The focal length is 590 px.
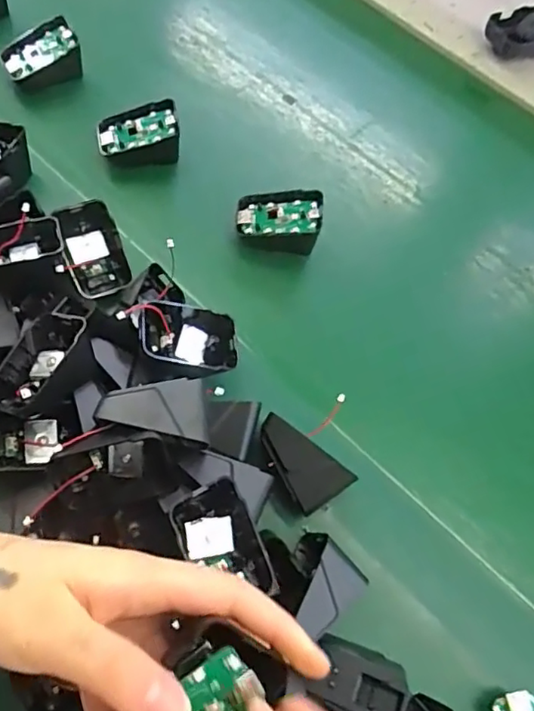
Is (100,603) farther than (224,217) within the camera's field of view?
No

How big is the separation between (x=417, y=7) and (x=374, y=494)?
1.787 feet

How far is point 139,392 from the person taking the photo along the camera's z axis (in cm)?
33.4

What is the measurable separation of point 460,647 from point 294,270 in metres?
0.301

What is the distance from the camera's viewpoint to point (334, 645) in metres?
0.352

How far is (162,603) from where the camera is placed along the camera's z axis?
231 mm

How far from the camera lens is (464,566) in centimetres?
40.6

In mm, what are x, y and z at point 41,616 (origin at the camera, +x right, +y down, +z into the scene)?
(-82, 95, 207)

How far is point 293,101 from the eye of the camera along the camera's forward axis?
1.883 feet

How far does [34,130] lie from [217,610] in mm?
462

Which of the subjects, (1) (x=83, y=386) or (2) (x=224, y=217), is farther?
(2) (x=224, y=217)

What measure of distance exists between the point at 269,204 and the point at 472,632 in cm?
34.3

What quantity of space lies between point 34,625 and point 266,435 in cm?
19.9

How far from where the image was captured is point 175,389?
339mm

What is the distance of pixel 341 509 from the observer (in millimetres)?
409

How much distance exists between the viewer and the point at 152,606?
0.230 metres

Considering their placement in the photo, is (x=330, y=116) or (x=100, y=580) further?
(x=330, y=116)

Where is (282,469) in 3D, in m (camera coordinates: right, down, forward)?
(0.009, 0.073, 0.374)

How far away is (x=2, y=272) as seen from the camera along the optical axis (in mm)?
379

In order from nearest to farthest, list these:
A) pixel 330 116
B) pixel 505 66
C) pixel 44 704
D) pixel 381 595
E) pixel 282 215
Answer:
pixel 44 704 < pixel 381 595 < pixel 282 215 < pixel 330 116 < pixel 505 66

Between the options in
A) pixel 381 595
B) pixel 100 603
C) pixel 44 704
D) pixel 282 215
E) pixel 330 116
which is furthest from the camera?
pixel 330 116

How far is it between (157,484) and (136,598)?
0.122 meters

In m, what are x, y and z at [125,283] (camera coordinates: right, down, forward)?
(-0.108, -0.054, 0.438)
